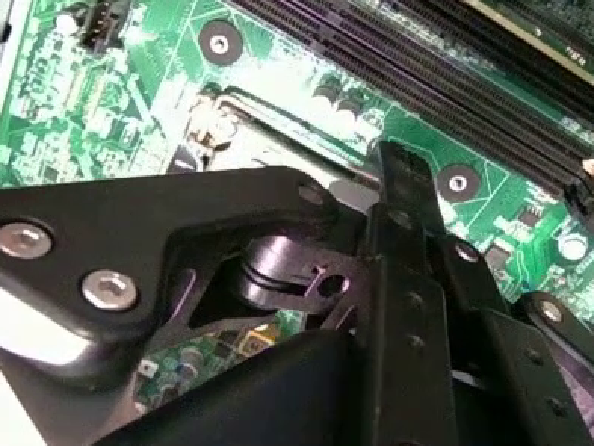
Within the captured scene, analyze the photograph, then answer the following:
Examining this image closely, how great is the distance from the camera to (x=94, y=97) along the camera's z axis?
0.175 metres

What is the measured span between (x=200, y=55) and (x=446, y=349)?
0.365 ft

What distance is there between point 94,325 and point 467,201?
12.3cm

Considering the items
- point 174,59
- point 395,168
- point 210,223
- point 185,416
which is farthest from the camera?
point 174,59

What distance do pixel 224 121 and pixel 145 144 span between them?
2.7cm

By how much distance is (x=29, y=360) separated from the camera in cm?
7.2

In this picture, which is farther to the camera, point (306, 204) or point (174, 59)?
point (174, 59)

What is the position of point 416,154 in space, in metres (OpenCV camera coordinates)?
(0.031, -0.018, 0.153)

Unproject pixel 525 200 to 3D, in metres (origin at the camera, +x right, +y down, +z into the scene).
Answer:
(0.065, -0.006, 0.164)

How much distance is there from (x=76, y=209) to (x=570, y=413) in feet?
0.246

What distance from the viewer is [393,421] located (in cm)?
6.9

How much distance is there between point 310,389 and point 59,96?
0.442 ft

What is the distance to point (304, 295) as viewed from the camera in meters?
0.122

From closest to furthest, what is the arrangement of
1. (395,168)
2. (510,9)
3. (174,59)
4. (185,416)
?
(185,416)
(510,9)
(395,168)
(174,59)

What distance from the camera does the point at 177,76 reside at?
16.7 cm

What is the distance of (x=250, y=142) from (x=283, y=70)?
0.072 ft

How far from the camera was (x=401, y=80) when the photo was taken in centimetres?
15.2

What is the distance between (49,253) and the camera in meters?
0.076

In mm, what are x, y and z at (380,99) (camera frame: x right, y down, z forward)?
(22, -33, 159)

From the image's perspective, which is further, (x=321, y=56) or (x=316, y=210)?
(x=321, y=56)

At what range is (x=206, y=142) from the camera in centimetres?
17.2

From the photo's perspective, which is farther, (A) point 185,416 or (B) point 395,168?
(B) point 395,168

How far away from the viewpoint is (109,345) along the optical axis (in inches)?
2.77
